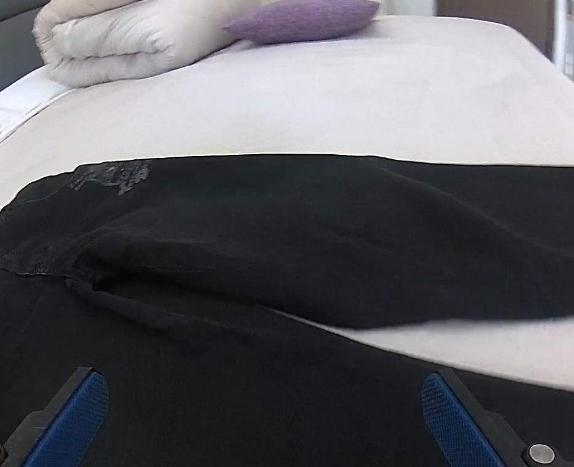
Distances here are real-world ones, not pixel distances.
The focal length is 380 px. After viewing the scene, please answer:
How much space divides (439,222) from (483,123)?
245 mm

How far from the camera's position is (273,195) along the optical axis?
1.251ft

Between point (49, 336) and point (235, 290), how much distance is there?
0.17 meters

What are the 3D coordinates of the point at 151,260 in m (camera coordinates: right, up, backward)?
(-0.111, -0.021, -0.301)

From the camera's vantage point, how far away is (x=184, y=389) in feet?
0.73

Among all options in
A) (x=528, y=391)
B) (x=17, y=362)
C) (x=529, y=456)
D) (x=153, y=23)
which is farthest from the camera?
(x=153, y=23)

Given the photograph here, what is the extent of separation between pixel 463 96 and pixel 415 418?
0.51 m

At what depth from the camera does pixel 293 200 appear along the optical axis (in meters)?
0.36

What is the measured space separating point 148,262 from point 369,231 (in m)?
0.18

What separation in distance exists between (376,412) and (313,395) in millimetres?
38

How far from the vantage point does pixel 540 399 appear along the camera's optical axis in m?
0.17

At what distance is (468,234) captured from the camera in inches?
10.84

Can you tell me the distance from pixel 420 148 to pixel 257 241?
0.746ft

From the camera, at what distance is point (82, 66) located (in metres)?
1.13

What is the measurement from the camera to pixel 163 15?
102.9cm

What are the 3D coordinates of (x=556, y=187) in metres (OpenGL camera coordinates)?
(0.258, 0.051, -0.303)

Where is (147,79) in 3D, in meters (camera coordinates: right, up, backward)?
(-0.424, 0.484, -1.070)

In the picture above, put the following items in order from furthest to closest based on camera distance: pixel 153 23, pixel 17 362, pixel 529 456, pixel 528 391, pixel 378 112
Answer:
pixel 153 23, pixel 378 112, pixel 17 362, pixel 528 391, pixel 529 456

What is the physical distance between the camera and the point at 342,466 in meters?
0.17

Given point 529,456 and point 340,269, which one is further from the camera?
point 340,269

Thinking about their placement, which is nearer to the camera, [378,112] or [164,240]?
[164,240]

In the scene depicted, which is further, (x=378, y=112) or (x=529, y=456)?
(x=378, y=112)

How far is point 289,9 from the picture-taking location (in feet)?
3.34
